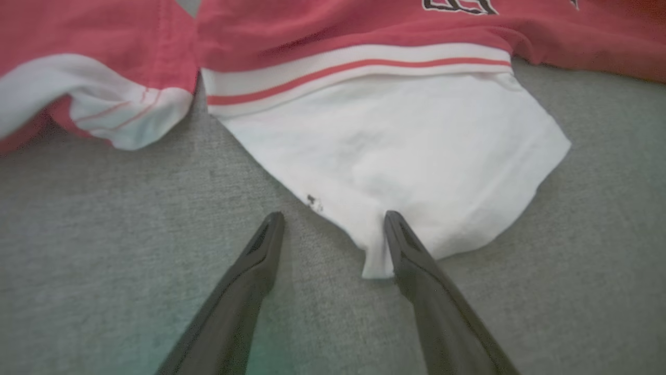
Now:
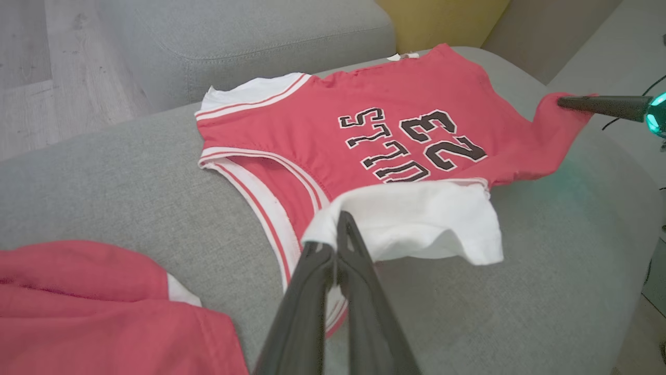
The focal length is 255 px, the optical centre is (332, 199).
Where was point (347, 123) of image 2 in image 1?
out of view
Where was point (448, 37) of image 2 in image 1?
out of view
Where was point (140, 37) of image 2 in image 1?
out of view
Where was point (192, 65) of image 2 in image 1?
out of view
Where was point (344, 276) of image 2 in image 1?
on the gripper
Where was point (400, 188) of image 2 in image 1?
moved
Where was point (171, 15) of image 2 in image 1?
out of view
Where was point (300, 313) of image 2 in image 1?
on the gripper
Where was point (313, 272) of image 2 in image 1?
on the gripper
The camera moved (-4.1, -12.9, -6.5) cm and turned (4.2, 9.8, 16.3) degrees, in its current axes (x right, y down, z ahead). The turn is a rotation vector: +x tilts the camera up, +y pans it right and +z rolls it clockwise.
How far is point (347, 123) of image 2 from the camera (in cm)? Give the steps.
Same point in image 1: out of view, so can't triangulate
Depth ≈ 29.0 cm
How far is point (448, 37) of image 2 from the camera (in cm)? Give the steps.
Same point in image 1: out of view, so can't triangulate
Depth ≈ 64.4 cm
